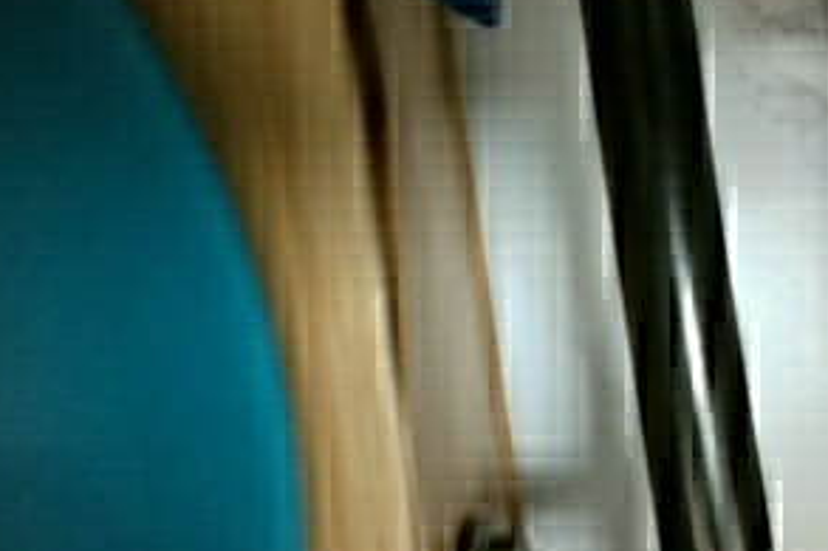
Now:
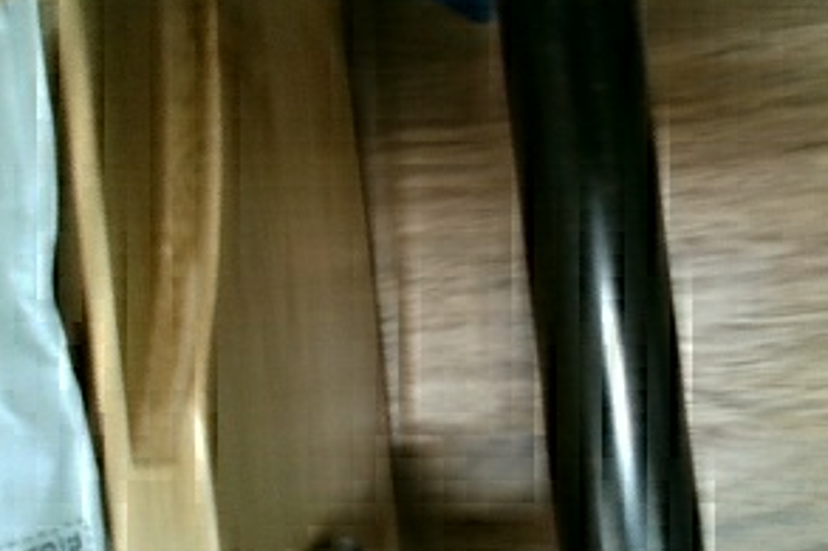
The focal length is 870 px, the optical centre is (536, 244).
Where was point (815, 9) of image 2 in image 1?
out of view
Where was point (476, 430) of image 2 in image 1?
out of view
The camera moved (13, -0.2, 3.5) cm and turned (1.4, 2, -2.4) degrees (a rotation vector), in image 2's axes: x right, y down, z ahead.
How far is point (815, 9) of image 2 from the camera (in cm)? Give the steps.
Match in image 1: out of view, so can't triangulate
Estimated depth: about 19.6 cm
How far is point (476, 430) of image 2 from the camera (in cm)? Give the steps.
Match in image 1: out of view, so can't triangulate
Estimated depth: about 19.7 cm
